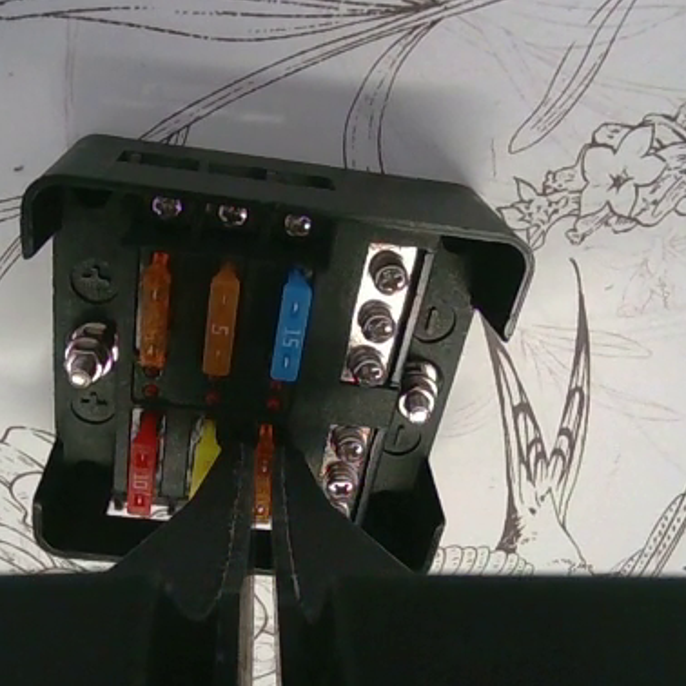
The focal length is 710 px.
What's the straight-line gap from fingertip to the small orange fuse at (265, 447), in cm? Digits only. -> 1.1
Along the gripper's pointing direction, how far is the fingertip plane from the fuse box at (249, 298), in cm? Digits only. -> 1.6
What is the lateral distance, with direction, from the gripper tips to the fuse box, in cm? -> right 0.2
